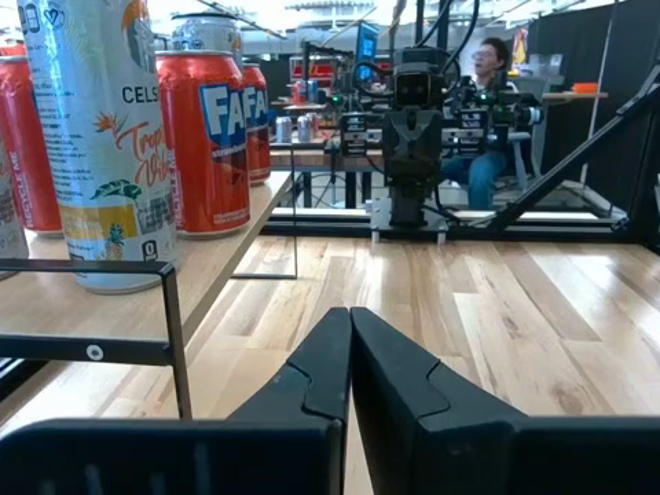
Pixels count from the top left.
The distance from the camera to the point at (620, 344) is 0.452 metres.
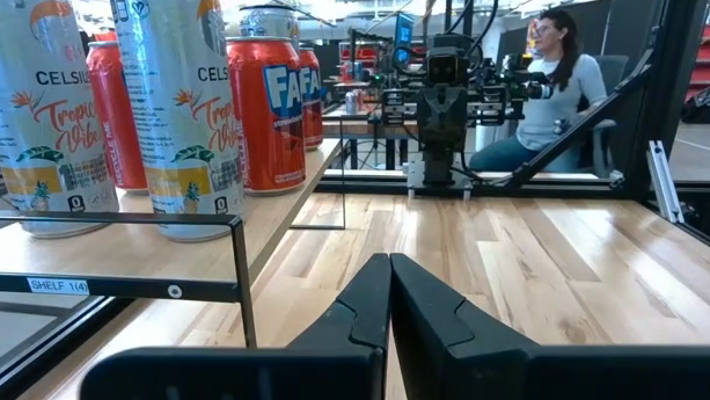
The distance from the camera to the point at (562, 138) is 0.688 metres.
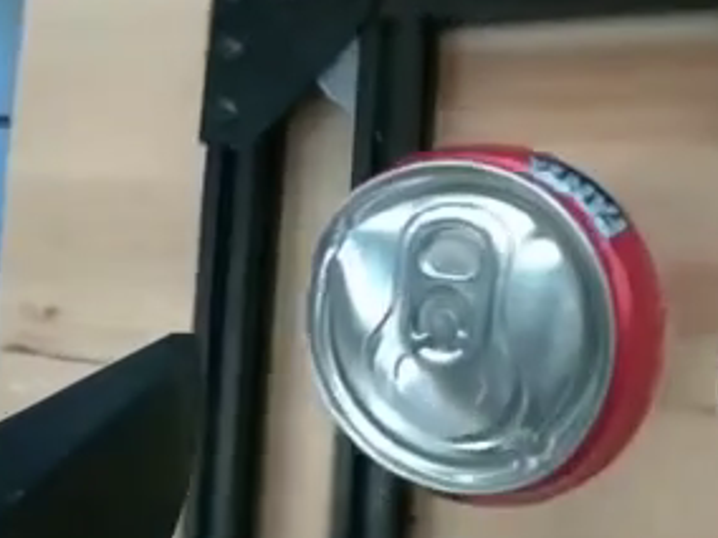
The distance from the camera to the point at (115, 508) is 0.082 metres.
